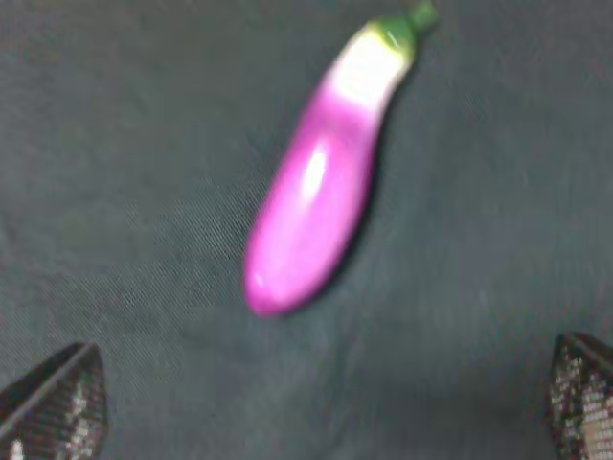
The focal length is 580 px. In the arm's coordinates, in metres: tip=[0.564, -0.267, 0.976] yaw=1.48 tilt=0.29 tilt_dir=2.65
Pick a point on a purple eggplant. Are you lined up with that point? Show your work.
Purple eggplant: pixel (322, 186)
Going straight down, the gripper lands at: (254, 234)
Offset right in the picture ~ 0.036 m
Offset up in the picture ~ 0.029 m
Picture right, in the arm's axes = (cos(yaw), sin(yaw)) = (cos(1.48), sin(1.48)) = (0.091, 0.996)
Picture up, in the arm's axes = (-sin(yaw), cos(yaw)) = (-0.996, 0.091)
Move = offset right * picture right + offset up * picture up = 0.036 * (0.091, 0.996) + 0.029 * (-0.996, 0.091) = (-0.026, 0.038) m
New position = tip + move = (0.564, -0.267) + (-0.026, 0.038) = (0.538, -0.229) m
Length of the move = sqrt((-0.026)**2 + 0.038**2) = 0.046 m
Lined up (within 0.02 m)? 0.046 >= 0.02, so no
